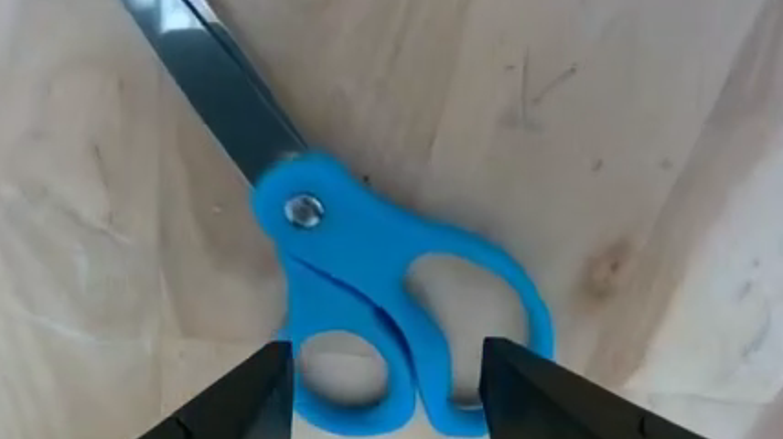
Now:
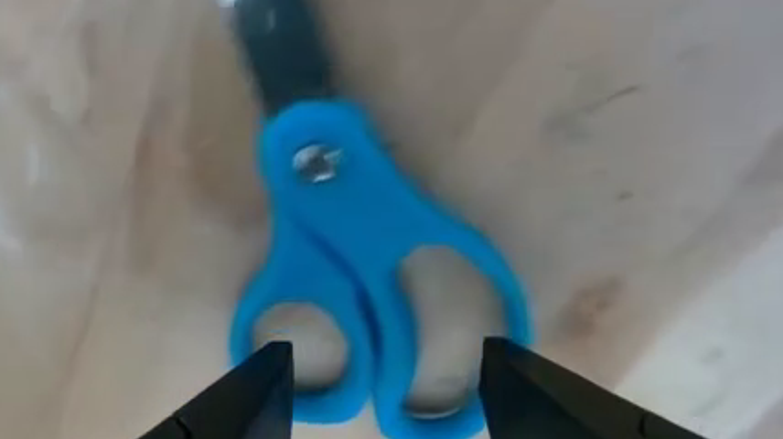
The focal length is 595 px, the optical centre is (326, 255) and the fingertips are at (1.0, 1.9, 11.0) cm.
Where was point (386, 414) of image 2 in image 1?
[438, 413]
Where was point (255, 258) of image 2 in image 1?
[281, 302]
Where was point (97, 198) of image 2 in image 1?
[137, 281]
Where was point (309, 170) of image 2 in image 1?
[299, 218]
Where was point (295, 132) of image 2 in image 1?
[278, 190]
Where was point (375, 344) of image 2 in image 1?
[407, 353]
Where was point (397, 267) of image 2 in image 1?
[404, 282]
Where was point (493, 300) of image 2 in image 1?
[505, 288]
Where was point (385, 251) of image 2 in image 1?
[386, 271]
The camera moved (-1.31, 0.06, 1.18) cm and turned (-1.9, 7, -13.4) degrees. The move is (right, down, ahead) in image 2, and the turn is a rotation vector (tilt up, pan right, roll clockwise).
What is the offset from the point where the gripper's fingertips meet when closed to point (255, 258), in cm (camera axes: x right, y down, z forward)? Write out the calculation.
Match in image 1: (281, 302)
Lens distortion: small
Corrected for the turn = (281, 302) rotated by (1.9, -7, 13.4) degrees = (200, 263)
Shift in x = 200 - 255 = -55 px
Pixels from centre = 200 - 326 = -126 px
Depth = (focal length · move right - pixels from centre · move ahead) / shift = (595 · (-1.31) - (-126) · 1.18) / (-55) = (-779.45 - (-148.68)) / (-55) = -630.77 / (-55) = 11.5 cm
Right of the camera = (x - centre x) · depth / focal length = (255 - 326) · 11.5 / 595 = -1.4 cm
Down from the camera = (y - centre y) · depth / focal length = (258 - 255) · 11.5 / 595 = 0.1 cm
Offset = (right, down, depth) - fingertips = (-1.4, 0.1, 11.5) - (1.0, 1.9, 11.0) = (-2.4, -1.8, 0.5) cm
Would the fingertips close on that exact spot? maybe
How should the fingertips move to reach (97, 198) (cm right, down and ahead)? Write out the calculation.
Match in image 1: (137, 281)
Lens distortion: small
Corrected for the turn = (137, 281) rotated by (1.9, -7, 13.4) degrees = (55, 207)
Shift in x = 55 - 97 = -42 px
Pixels from centre = 55 - 326 = -271 px
Depth = (focal length · move right - pixels from centre · move ahead) / shift = (595 · (-1.31) - (-271) · 1.18) / (-42) = (-779.45 - (-319.78)) / (-42) = -459.67 / (-42) = 10.9 cm
Right of the camera = (x - centre x) · depth / focal length = (97 - 326) · 10.9 / 595 = -4.2 cm
Down from the camera = (y - centre y) · depth / focal length = (198 - 255) · 10.9 / 595 = -1.0 cm
Offset = (right, down, depth) - fingertips = (-4.2, -1.0, 10.9) - (1.0, 1.9, 11.0) = (-5.2, -2.9, -0.1) cm
Would the fingertips close on that exact spot? no
